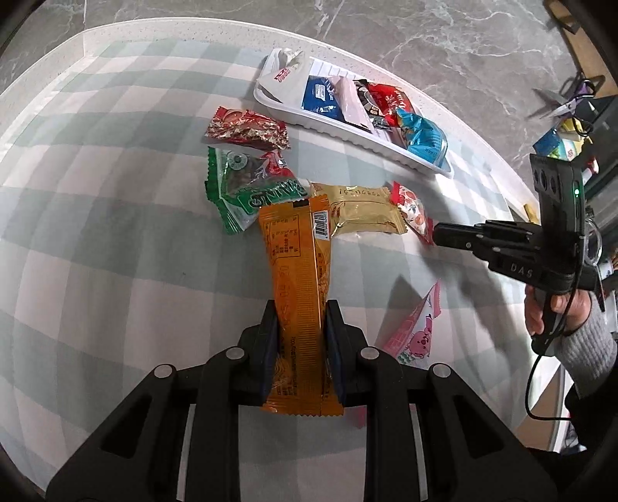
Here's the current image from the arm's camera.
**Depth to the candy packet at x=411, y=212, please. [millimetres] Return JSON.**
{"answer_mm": 212}

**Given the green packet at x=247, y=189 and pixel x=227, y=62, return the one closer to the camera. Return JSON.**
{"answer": "green packet at x=247, y=189"}

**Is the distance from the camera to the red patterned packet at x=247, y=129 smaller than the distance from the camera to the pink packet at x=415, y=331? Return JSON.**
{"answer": false}

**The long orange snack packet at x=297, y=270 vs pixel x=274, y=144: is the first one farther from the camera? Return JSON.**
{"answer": false}

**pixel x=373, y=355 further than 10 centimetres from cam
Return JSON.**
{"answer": false}

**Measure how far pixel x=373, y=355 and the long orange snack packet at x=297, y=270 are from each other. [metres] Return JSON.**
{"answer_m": 0.055}

